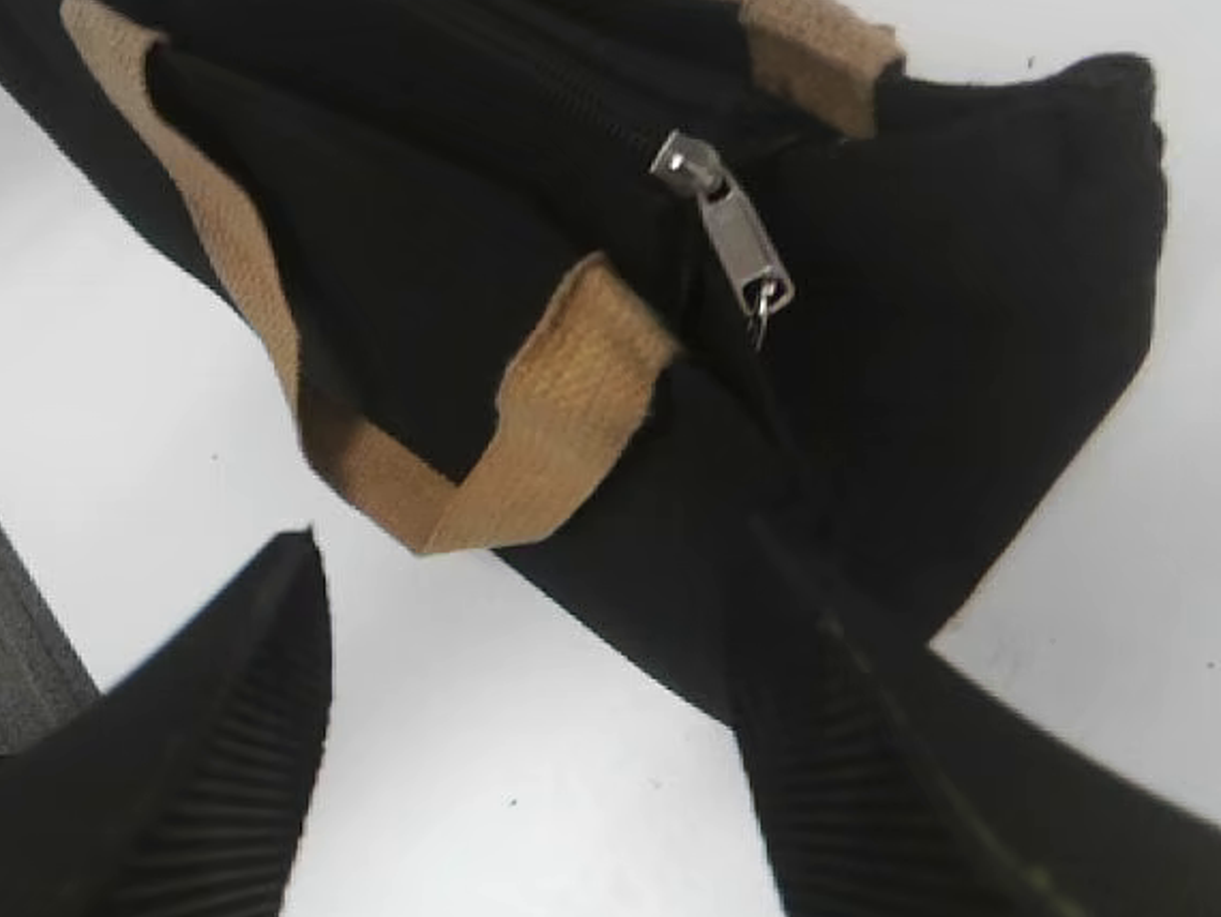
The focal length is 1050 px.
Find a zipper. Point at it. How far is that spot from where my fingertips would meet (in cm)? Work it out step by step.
Where the fingertips would meet: pixel (530, 614), depth ≈ 12.1 cm
Zipper: pixel (686, 163), depth ≈ 16.4 cm
Forward = object depth - fingertip depth = 16.4 - 12.1 = 4.3 cm
Right of the fingertips ≈ 2.4 cm
Down from the fingertips ≈ -6.1 cm
Total distance = √(forward² + right² + down²) = √(4.3² + 2.4² + (-6.1)²) = 7.8 cm
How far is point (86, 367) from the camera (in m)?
0.42
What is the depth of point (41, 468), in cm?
41.7
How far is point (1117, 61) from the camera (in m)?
0.15
